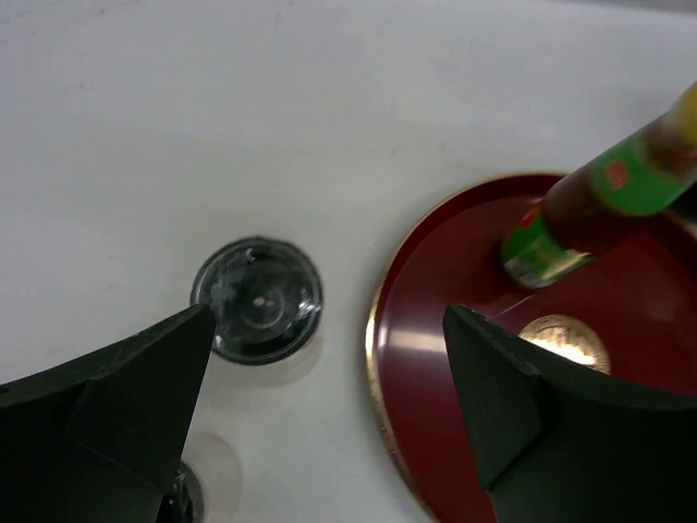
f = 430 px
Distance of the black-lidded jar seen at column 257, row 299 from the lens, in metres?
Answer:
0.205 metres
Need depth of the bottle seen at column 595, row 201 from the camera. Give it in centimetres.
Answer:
22.2 centimetres
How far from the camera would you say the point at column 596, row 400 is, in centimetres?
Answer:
6.3 centimetres
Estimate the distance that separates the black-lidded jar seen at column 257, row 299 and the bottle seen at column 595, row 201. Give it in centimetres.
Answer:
18.2 centimetres
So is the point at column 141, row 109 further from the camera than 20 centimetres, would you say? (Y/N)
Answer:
Y
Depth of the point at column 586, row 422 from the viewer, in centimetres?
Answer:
6.3 centimetres
